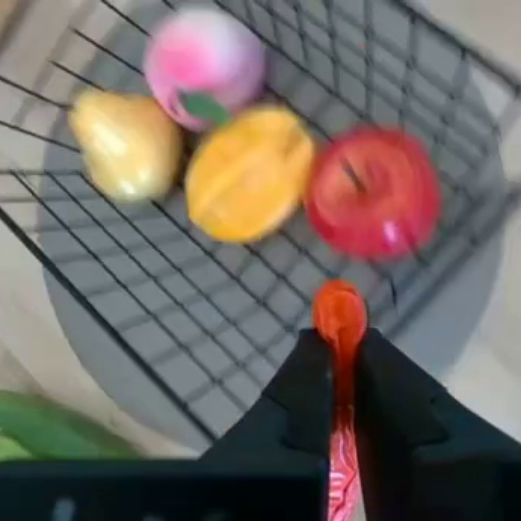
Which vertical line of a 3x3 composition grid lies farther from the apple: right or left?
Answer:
left
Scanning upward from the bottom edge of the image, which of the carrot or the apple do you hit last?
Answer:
the apple
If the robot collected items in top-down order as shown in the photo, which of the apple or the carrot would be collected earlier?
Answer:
the apple
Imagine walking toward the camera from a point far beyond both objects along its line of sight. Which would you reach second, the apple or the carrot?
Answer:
the carrot
